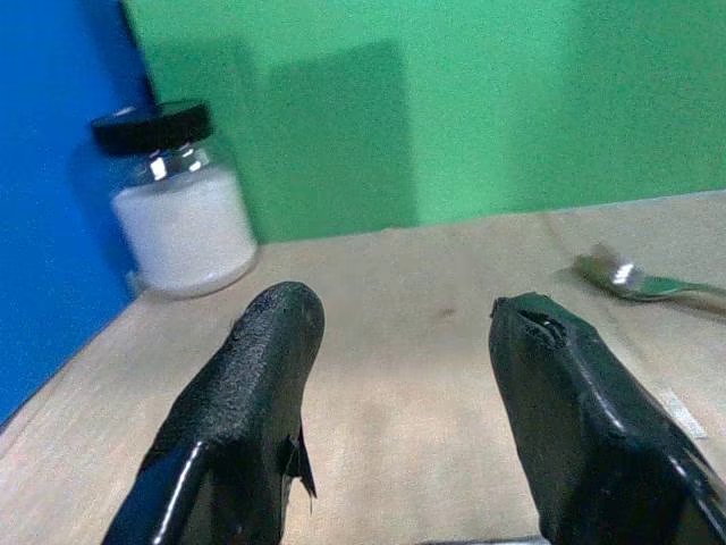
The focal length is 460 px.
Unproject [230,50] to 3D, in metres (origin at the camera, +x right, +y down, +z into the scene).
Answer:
(-0.113, -0.185, 0.386)

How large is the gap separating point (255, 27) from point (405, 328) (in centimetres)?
27.2

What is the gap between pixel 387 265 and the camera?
41.6 cm

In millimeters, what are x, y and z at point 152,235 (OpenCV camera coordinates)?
(-170, -29, 368)

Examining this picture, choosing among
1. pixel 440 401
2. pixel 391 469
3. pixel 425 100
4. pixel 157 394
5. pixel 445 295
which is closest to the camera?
pixel 391 469

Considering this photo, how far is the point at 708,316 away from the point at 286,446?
1.064 ft

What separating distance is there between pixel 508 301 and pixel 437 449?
0.168 meters

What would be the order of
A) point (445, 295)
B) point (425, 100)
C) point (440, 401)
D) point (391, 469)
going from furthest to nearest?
point (425, 100), point (445, 295), point (440, 401), point (391, 469)

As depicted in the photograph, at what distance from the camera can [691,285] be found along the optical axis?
12.60 inches

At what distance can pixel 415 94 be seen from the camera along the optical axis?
408 millimetres

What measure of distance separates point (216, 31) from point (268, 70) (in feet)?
0.164

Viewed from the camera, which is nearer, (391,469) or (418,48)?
(391,469)

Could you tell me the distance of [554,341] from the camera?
75 mm

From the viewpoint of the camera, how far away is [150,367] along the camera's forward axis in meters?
0.331

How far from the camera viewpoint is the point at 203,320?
374 mm

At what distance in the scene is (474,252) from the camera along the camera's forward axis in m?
0.414

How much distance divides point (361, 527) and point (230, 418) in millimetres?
177

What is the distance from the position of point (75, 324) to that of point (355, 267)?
0.227 m

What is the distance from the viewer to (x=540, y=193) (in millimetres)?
455

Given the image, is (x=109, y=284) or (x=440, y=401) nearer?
(x=440, y=401)

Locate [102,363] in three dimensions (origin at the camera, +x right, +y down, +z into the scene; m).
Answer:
(-0.194, 0.068, 0.340)

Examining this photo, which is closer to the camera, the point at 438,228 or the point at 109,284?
the point at 109,284

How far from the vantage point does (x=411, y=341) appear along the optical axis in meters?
0.316
